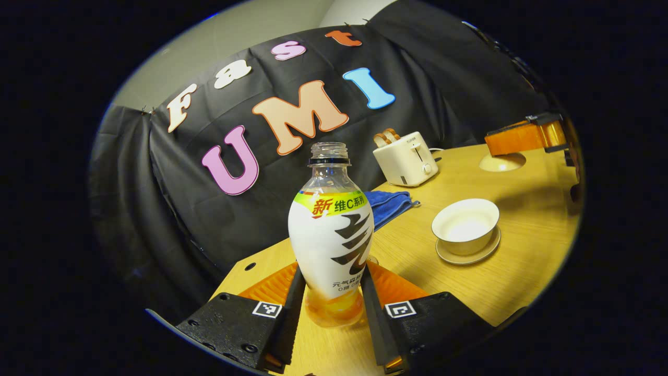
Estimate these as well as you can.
**does point (235, 121) sit further than 100 cm away from the lens**
no

**What distance is point (209, 124) from the camera at?**
59.1 cm

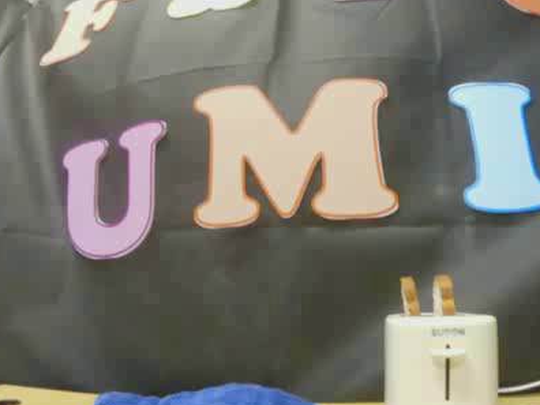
**does the white toaster at (439, 381) sit further than 80 cm away from the lens**
no

**What distance is point (22, 390) from the camera at?**
77.4 cm

